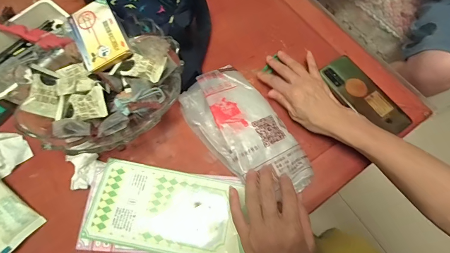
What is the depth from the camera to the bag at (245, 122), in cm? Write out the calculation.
Edge pixels: (198, 77), (300, 192)
Physical size across the view ≈ 22.8 cm
Size in the image = sqrt((300 - 198)^2 + (192 - 77)^2) = 154 px
Focal length ≈ 280 px
Depth = focal length * physical size / size in the image = 280 * 22.8 / 154 = 41.5 cm
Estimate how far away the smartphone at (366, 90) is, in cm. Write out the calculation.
Edge pixels: (328, 64), (399, 134)
Physical size across the view ≈ 17.1 cm
Size in the image = sqrt((399 - 328)^2 + (134 - 64)^2) = 100 px
Depth = focal length * physical size / size in the image = 280 * 17.1 / 100 = 47.9 cm
